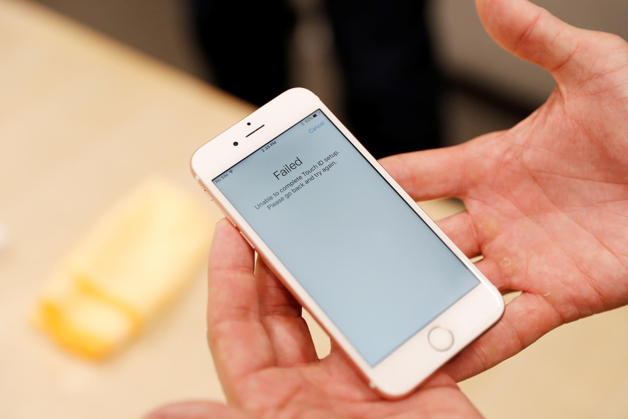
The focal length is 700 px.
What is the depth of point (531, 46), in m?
0.306
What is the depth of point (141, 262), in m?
0.363
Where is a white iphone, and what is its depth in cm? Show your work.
Pixel: (347, 242)
Edges: (237, 124), (453, 355)
Apparent size = √((453 - 237)² + (355 - 124)²) = 316 px
Actual size ≈ 13.0 cm
Distance = focal length · actual size / apparent size = 700 · 13.0 / 316 = 28.8 cm
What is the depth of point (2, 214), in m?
0.389
